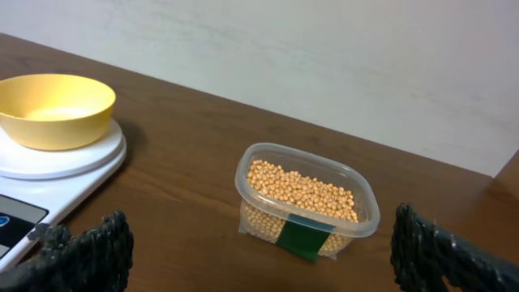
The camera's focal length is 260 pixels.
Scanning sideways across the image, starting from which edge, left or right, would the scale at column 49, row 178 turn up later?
right
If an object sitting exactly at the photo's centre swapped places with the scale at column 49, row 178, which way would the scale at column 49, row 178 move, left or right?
right
